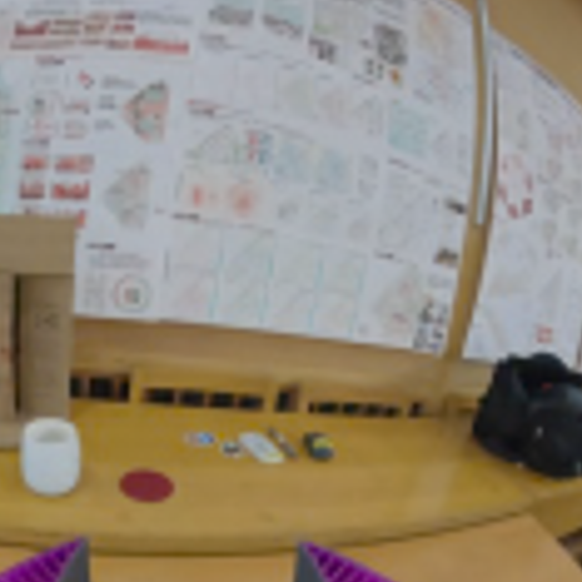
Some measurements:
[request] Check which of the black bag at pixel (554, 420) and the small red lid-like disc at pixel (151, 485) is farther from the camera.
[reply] black bag
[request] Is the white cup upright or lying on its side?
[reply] Upright
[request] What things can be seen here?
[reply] White cup, dark red disc, brown box, black bag-like object, small items, printed sheets, gripper fingers
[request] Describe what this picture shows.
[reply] A wooden desk holds a white cup, a dark red disc, a few small items, a brown box and a black bag-like object, with large printed sheets covering the wall behind it and purple gripper fingers at the bottom edge.
